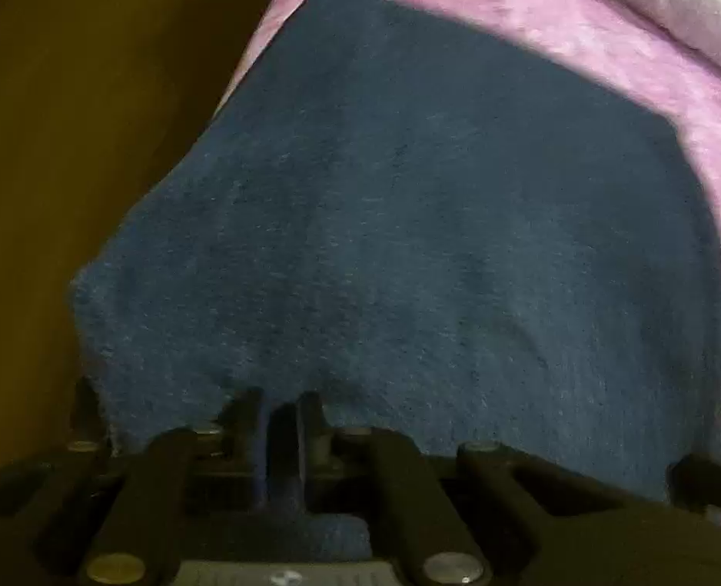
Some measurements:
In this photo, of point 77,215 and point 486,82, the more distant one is point 77,215.
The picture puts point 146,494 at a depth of 77 mm.
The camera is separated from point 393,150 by 202 mm.
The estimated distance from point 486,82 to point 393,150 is 65 mm.
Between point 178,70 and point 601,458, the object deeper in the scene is point 178,70.
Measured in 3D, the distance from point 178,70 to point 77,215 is 382 mm.
